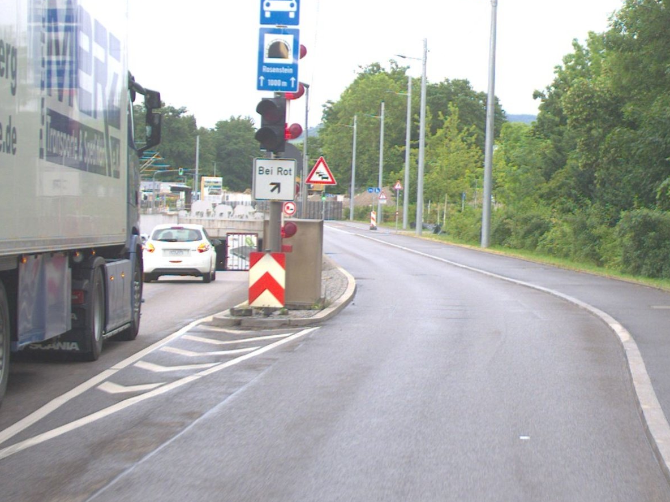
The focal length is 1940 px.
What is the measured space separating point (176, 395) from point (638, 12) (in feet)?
148

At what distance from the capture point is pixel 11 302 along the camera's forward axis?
543 inches

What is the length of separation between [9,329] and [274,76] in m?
13.9

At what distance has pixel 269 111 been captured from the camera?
27.2m

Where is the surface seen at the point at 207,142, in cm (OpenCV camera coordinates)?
(-179, -152, 2733)

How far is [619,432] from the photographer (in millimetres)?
13608

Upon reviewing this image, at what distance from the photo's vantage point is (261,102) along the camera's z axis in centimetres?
2705

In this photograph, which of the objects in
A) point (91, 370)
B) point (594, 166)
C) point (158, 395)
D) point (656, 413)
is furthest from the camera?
point (594, 166)

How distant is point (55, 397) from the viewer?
1572 centimetres

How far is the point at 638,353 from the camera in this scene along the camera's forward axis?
2121 cm

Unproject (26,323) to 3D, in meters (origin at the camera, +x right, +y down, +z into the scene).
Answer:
(-2.29, 0.54, 14.56)

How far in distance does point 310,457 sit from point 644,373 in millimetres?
7024

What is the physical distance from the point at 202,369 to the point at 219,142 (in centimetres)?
880

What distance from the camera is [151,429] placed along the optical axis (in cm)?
1355

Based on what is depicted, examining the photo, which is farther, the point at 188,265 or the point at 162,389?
the point at 188,265

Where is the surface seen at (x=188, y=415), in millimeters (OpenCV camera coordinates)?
(-1083, 1213, 14399)

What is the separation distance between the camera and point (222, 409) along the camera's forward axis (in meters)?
15.1

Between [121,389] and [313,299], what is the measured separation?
13.3m

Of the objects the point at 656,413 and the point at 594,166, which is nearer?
the point at 656,413

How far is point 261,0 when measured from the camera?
27.1 metres

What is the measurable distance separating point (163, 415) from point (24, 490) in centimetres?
395

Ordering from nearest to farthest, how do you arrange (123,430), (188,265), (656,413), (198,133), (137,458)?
(137,458) → (123,430) → (656,413) → (198,133) → (188,265)

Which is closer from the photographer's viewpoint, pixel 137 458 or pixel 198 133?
pixel 137 458
